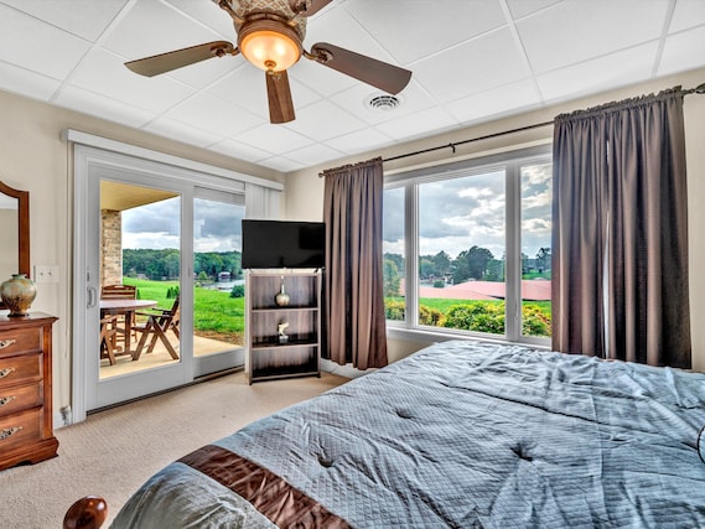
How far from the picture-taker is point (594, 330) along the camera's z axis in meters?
2.54

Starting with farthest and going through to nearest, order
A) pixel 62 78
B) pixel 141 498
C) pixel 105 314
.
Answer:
pixel 105 314, pixel 62 78, pixel 141 498

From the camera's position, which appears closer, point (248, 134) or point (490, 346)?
point (490, 346)

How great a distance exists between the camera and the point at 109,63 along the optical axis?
84.9 inches

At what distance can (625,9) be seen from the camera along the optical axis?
5.88 ft

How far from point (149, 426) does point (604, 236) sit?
3.67 metres

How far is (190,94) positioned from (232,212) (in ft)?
5.81

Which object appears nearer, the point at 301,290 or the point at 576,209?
the point at 576,209

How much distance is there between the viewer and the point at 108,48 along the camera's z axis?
201 centimetres

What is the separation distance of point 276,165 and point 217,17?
8.57 feet

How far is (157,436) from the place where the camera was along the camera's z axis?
8.50ft

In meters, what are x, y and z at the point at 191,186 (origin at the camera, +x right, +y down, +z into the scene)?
(-1.72, -0.83, 3.73)

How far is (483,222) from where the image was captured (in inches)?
133

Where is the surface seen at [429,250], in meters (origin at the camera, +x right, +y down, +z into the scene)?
(0.79, -0.14, 3.72)

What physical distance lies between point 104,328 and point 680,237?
14.7ft

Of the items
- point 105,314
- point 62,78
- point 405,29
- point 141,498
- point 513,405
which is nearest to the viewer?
point 141,498

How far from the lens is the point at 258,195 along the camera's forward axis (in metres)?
4.36

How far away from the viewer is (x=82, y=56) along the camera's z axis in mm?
2072

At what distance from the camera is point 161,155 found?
131 inches

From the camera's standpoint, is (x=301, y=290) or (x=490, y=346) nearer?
(x=490, y=346)

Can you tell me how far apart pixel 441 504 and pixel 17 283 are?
2908mm

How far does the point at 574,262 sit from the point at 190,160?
3582 millimetres

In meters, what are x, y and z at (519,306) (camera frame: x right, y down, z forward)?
(1.44, 0.36, 3.12)
